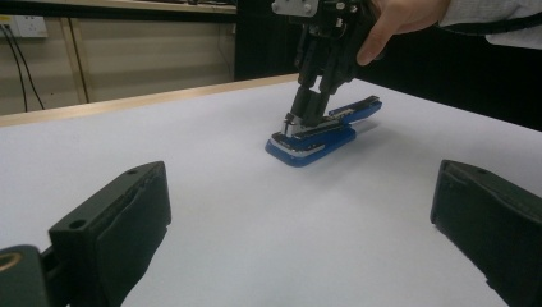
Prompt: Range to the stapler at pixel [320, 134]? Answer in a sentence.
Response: I'd estimate 0.340 m.

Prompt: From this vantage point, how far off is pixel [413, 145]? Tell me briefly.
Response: About 0.392 m.

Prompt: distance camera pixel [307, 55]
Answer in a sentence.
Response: It's roughly 0.317 m from the lens.

